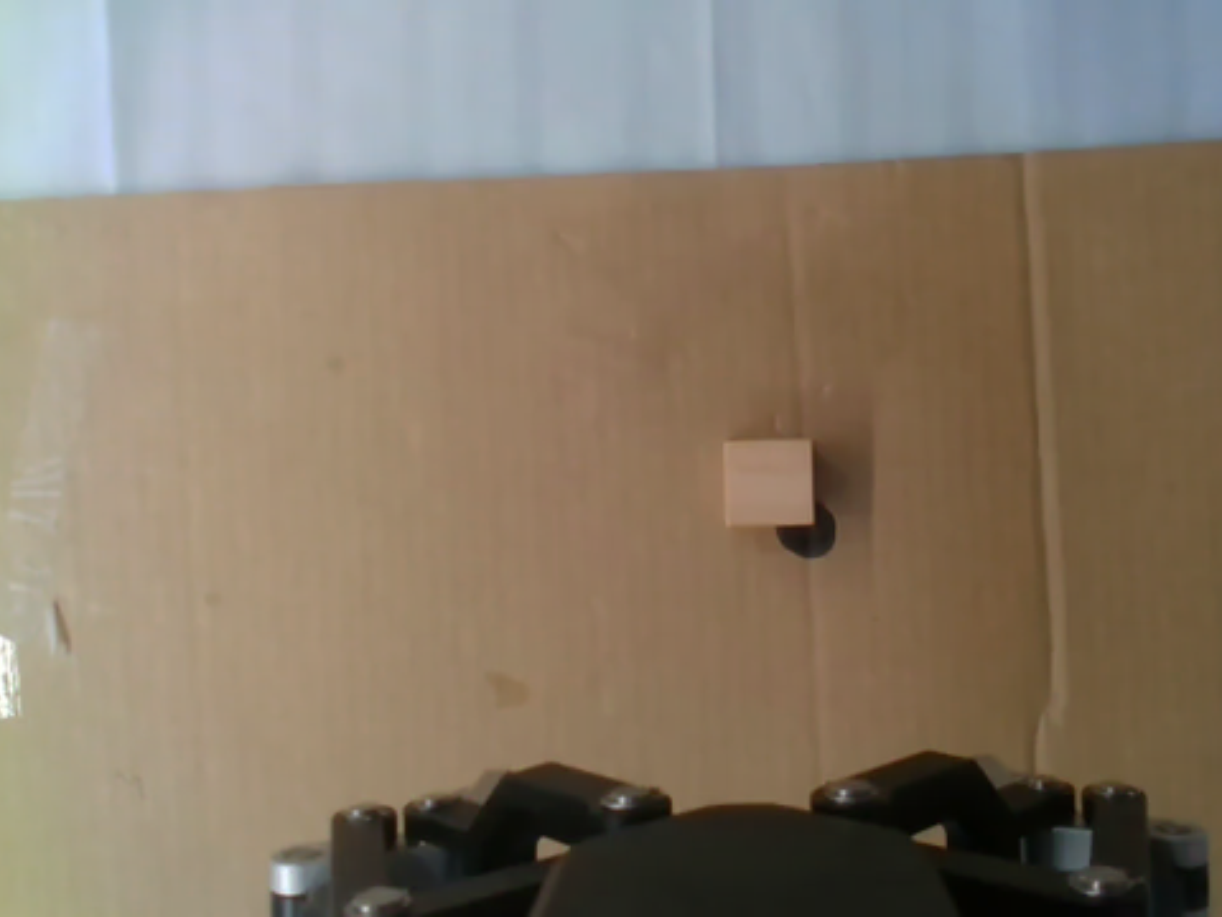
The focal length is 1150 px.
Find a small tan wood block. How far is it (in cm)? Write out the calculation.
Position in the image: (767, 462)
Edges: (727, 485), (811, 481)
Apparent size = √((811 − 727)² + (485 − 481)²) = 84 px
True size ≈ 2.9 cm
Distance = focal length × true size ÷ apparent size = 1150 × 2.9 ÷ 84 = 39.7 cm
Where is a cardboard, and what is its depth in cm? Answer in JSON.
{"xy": [350, 564], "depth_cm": 41.1}
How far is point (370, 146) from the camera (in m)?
0.42
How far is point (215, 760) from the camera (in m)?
0.41
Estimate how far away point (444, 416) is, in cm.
41.2
